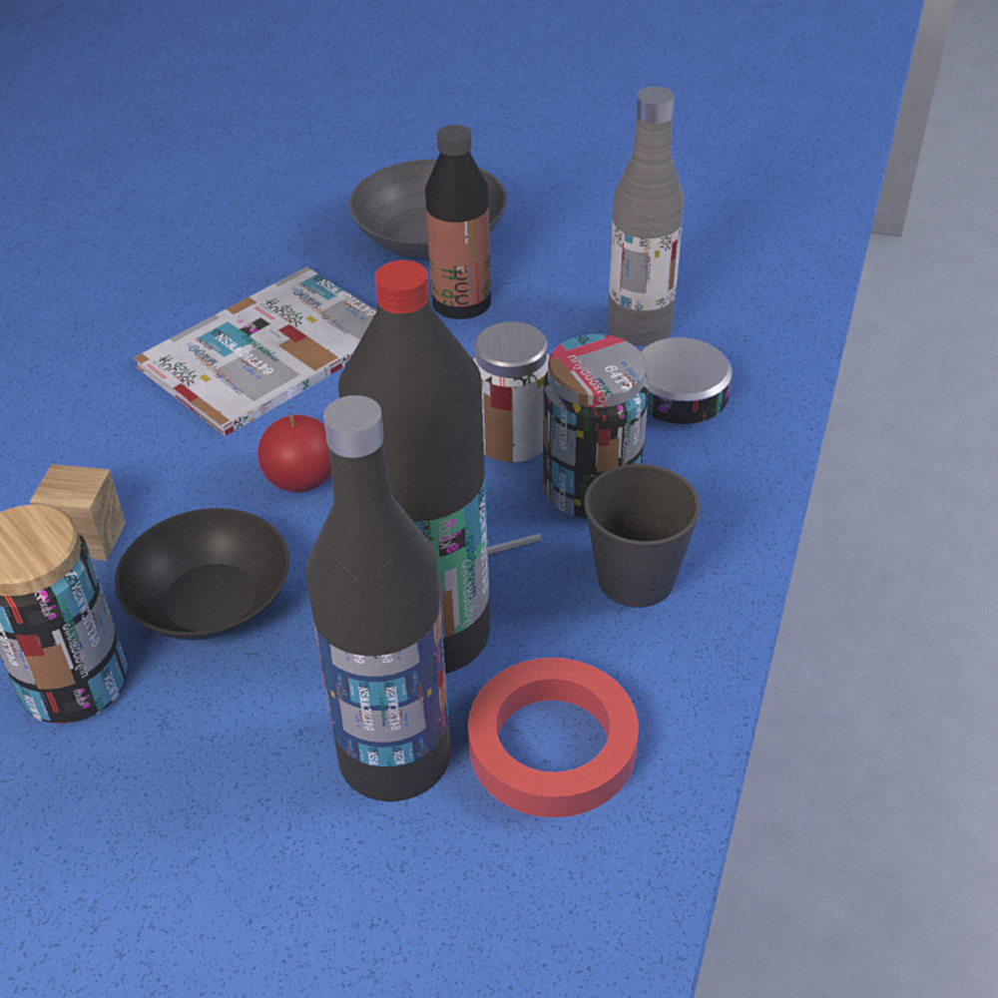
Q: Depth estimate for the bowl @ (203, 573), please. (in mm) Reply in plain English.
A: About 1021mm from the camera.
Q: how far away is point (162, 555) from the camera in this shot
(in mm) Reply in plain English.
A: About 1018mm.
Q: What distance is the cup @ (640, 517) from the camera at in mm? Reply in plain English.
A: Approximately 1012mm.
Q: Tell me how far into the scene the bottle @ (431, 444) sits, measured from the camera. (in mm) Reply in plain English.
A: I'd say 801mm.
Q: How much larger is the depth of point (21, 74) than that of the jar @ (55, 619) in mm? Reply in plain English.
A: About 774mm further away.
